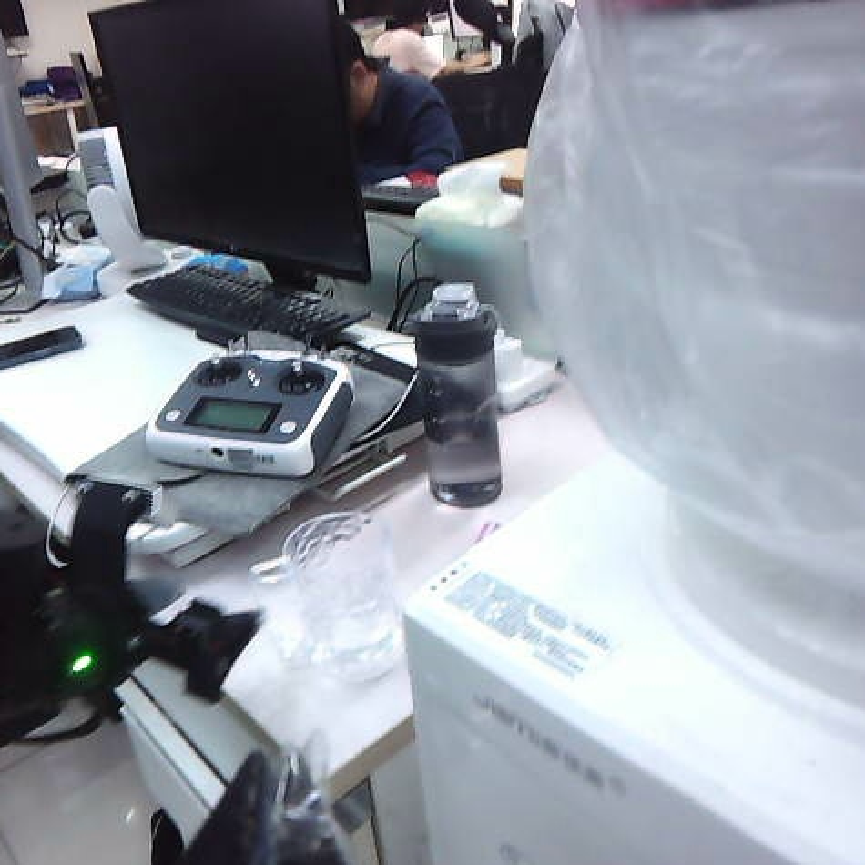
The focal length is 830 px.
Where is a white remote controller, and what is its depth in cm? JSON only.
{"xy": [248, 416], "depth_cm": 75.6}
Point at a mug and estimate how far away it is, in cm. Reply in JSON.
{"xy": [339, 590], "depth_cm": 67.9}
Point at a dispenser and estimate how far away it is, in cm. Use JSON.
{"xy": [572, 731], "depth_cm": 28.7}
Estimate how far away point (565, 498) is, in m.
0.400
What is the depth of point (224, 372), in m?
0.816
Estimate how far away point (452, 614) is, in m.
0.337
